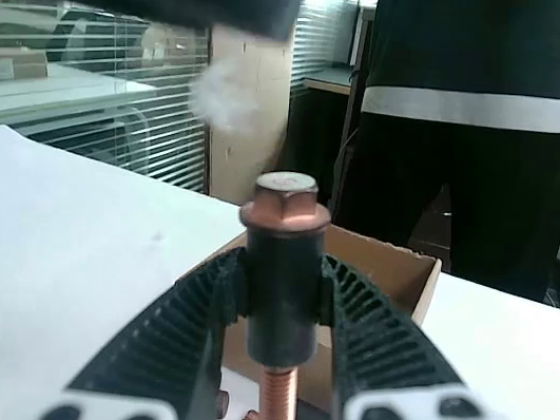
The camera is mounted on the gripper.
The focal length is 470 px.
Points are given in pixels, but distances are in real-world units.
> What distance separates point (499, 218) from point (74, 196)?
25.1 inches
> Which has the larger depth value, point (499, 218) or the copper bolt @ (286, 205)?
point (499, 218)
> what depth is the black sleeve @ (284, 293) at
5.0 inches
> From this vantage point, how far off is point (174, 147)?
42.4 inches
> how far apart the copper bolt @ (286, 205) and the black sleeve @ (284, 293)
1.0 inches
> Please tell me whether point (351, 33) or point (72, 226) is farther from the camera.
point (351, 33)
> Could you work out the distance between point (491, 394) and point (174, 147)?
34.7 inches
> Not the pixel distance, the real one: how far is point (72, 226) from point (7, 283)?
4.1 inches
